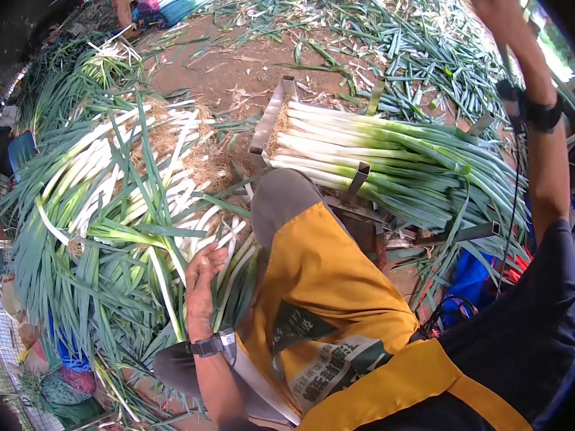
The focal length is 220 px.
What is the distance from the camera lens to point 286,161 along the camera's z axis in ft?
2.099

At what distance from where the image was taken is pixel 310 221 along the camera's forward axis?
0.372m

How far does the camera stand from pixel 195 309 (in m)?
0.346

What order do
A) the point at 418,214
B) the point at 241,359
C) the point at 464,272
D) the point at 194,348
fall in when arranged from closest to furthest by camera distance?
the point at 194,348 < the point at 241,359 < the point at 418,214 < the point at 464,272

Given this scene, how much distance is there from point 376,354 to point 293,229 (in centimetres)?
26.1

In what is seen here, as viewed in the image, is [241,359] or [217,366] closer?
[217,366]

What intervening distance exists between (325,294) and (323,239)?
0.100 metres

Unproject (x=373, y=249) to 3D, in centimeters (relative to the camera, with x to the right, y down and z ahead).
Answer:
(31.6, 12.6, 76.5)

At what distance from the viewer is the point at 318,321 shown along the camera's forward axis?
15.72 inches

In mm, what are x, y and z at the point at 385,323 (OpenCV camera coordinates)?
(180, 195, 338)

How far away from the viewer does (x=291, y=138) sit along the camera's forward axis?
0.654 meters

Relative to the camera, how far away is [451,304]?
25.53 inches

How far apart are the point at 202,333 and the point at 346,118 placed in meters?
0.680

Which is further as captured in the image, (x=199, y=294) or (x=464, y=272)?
(x=464, y=272)

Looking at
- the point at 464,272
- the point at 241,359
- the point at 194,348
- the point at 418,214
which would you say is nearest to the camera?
the point at 194,348

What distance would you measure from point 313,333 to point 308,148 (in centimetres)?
49.7

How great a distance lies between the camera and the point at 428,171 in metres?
0.500

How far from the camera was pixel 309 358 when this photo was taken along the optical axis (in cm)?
34.2

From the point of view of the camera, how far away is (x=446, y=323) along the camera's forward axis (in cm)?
64.6

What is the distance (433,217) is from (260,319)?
1.775 feet

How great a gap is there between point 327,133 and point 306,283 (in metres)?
0.474

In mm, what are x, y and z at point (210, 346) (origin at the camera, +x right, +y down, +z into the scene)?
(-141, 245, 342)

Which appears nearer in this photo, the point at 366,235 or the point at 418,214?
the point at 418,214
